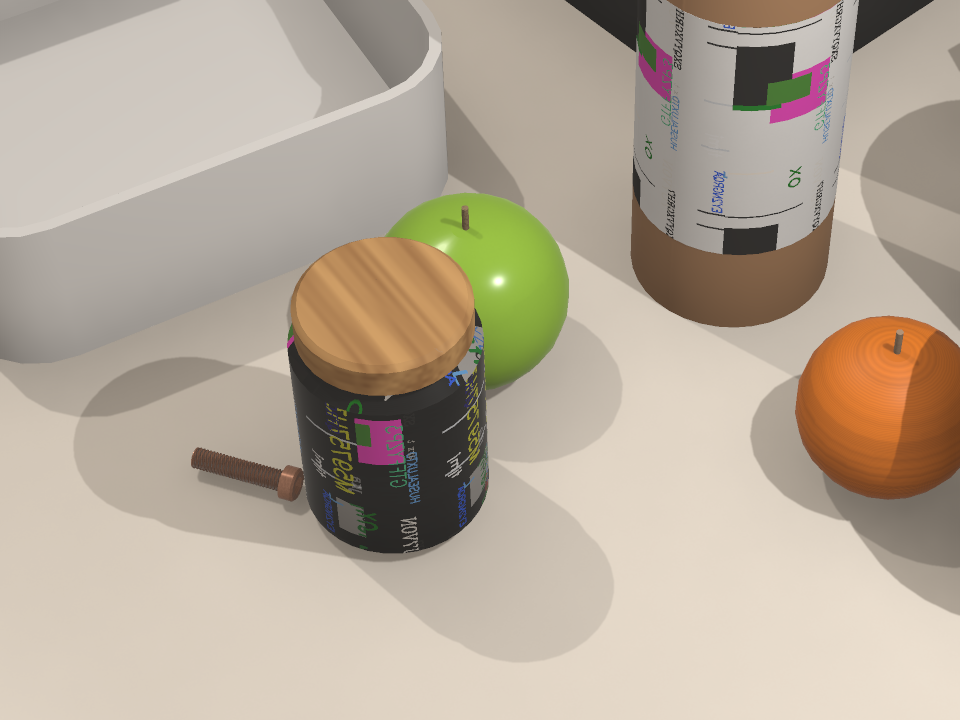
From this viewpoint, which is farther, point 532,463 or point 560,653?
point 532,463

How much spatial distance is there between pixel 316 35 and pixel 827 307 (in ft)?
0.832

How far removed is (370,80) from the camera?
3.361 feet

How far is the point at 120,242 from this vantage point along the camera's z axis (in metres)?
0.904

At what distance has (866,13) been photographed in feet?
3.346

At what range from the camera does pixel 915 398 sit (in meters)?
0.838

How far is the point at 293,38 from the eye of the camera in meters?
1.042

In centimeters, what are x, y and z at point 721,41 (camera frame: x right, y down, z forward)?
(8.1, -10.6, 82.8)

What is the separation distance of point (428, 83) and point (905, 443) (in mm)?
230

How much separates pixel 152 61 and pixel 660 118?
261 mm

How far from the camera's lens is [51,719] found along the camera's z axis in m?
0.829

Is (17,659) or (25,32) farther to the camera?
(25,32)

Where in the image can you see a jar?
[389, 394]

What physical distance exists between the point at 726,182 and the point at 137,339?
232 millimetres

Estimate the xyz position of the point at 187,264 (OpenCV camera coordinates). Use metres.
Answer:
(-0.110, -0.036, 0.929)

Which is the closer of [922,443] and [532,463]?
[922,443]

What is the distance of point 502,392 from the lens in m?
0.917

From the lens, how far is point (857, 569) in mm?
861
